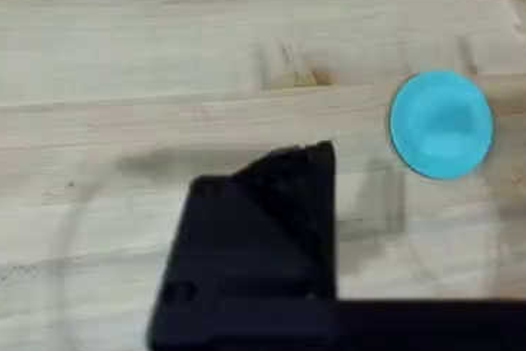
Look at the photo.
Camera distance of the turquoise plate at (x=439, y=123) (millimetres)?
About 327 millimetres.
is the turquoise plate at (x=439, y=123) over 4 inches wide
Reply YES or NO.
NO.
